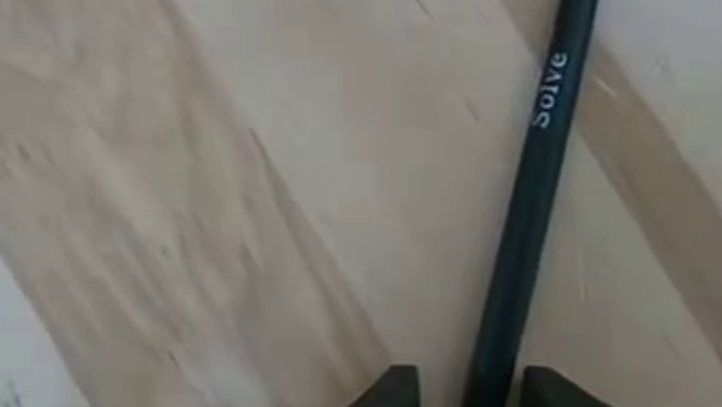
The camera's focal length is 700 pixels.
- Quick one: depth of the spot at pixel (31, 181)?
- 11.3 cm.
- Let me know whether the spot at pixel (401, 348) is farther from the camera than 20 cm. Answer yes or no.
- No.
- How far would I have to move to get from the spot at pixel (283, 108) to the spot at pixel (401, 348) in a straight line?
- 4.1 cm.
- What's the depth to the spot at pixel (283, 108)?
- 11.0 cm.
